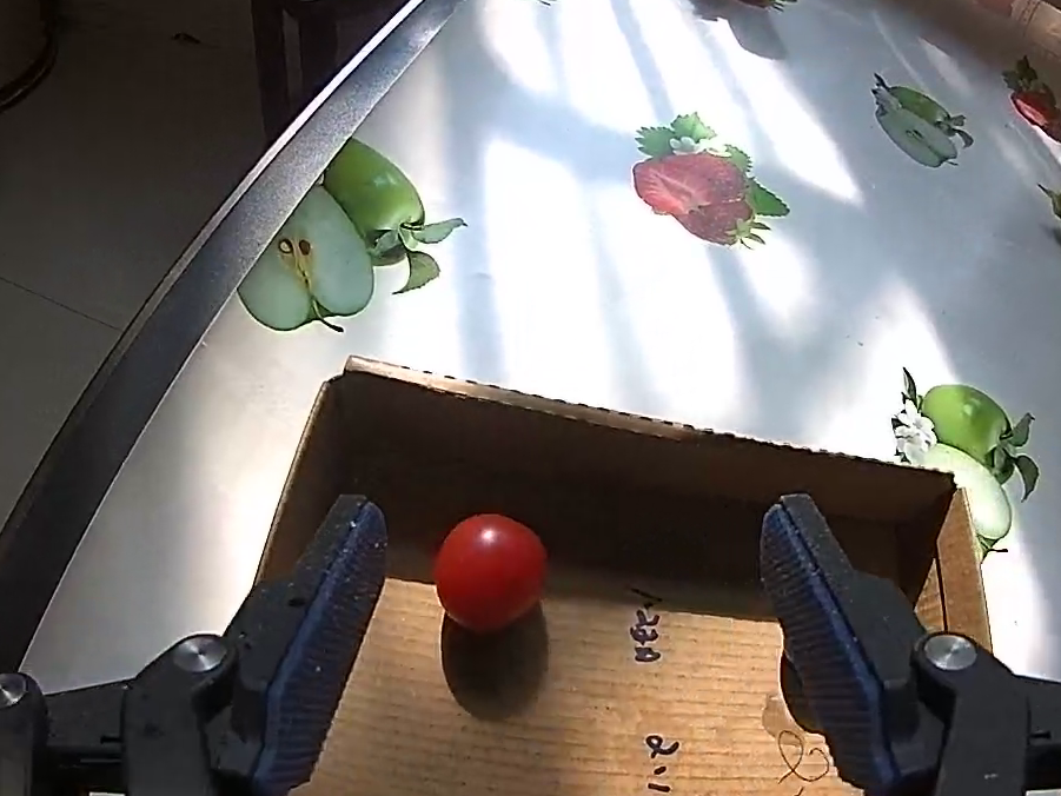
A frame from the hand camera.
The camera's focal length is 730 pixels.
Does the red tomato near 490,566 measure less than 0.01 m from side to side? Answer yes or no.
no
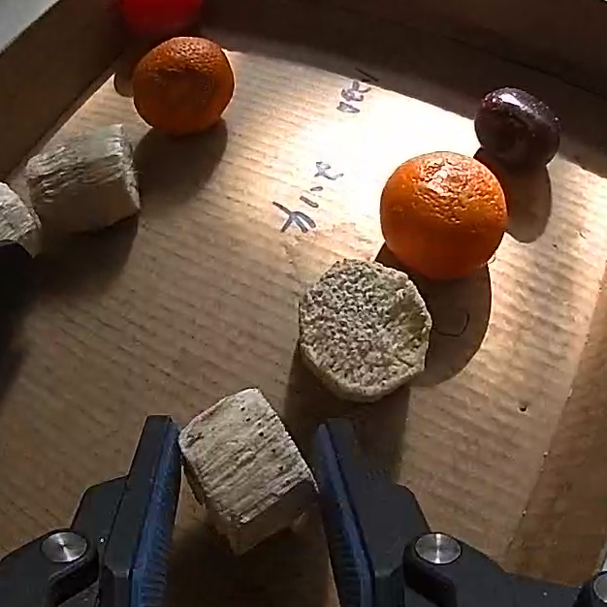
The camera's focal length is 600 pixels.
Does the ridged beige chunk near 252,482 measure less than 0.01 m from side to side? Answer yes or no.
no
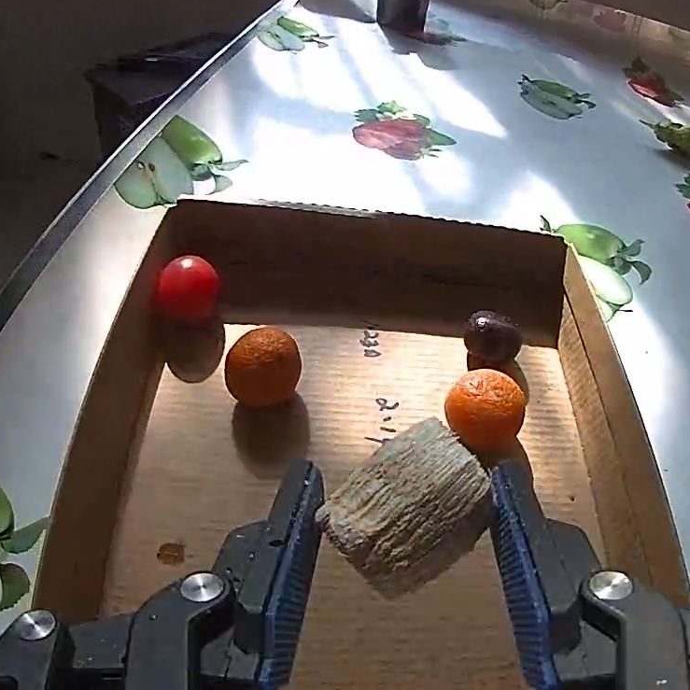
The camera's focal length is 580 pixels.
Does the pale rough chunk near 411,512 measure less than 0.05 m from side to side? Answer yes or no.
yes
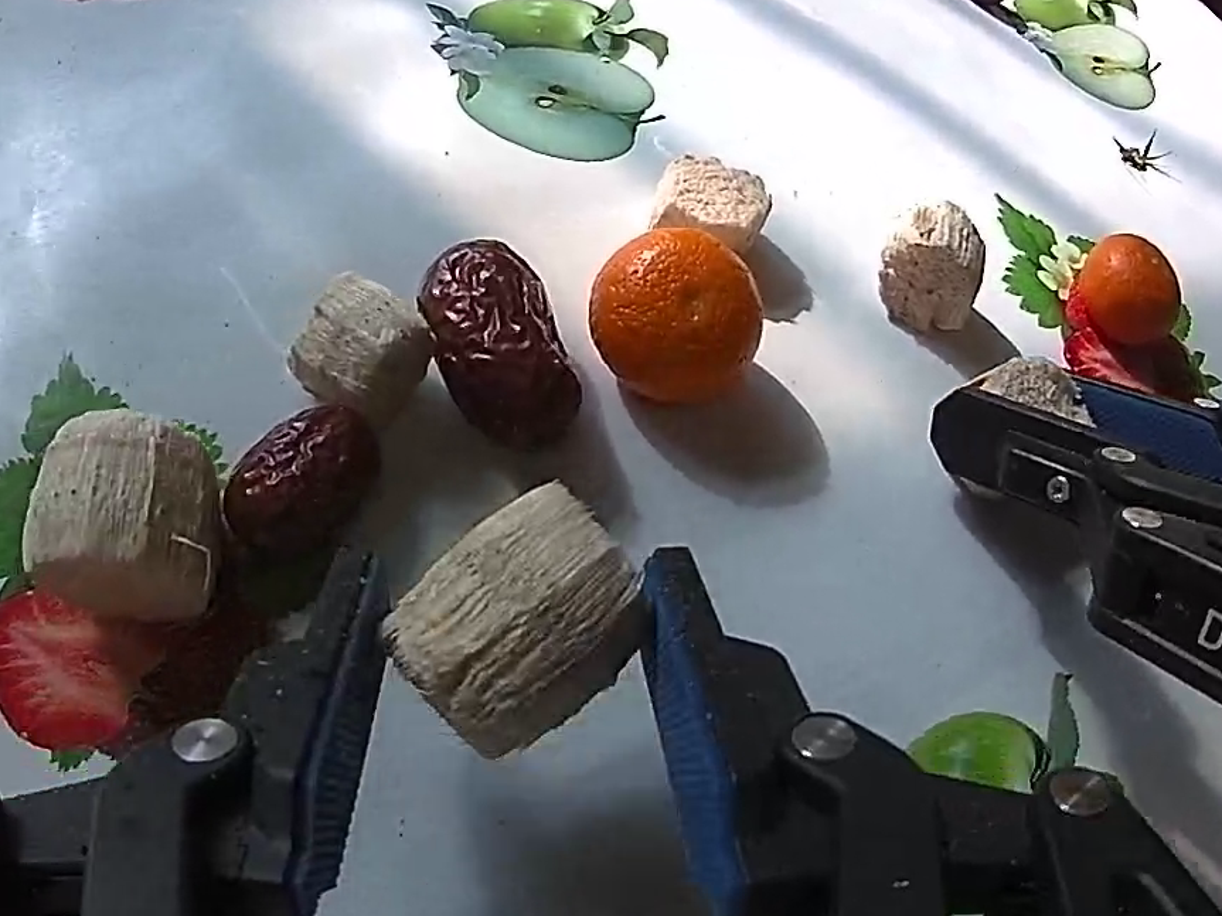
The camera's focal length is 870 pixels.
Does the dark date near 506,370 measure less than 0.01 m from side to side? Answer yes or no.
no
